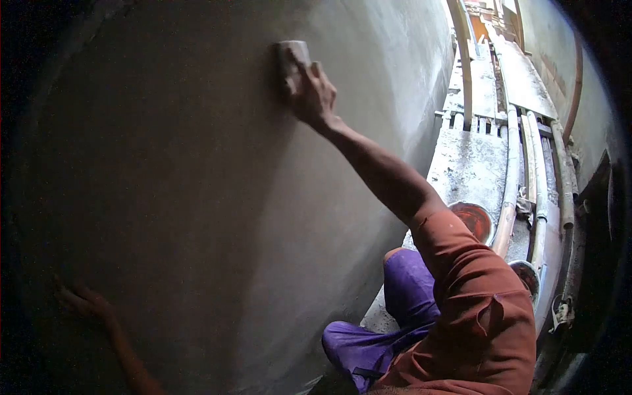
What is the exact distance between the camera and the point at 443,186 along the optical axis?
2.829ft

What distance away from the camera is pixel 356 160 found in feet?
1.243

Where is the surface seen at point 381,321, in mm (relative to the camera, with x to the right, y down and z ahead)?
(291, 508, 731)

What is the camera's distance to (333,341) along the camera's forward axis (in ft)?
1.888

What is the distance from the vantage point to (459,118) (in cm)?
99.2

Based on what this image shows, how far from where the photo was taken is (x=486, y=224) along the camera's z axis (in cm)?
57.3

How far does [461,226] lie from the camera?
23.2cm

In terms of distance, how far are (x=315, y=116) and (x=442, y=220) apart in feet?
0.950

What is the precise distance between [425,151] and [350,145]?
115.3 centimetres

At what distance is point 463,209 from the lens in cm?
64.2

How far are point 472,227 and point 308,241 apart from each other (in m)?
0.691

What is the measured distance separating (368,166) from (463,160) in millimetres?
864

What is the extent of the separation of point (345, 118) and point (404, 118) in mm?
365

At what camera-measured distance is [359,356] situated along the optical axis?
0.487m

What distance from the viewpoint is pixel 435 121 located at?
1.269 m

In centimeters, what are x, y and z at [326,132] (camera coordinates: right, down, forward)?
(2.4, -13.9, 37.7)

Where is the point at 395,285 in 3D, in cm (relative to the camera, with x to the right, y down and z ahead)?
(25.2, 25.3, 55.7)
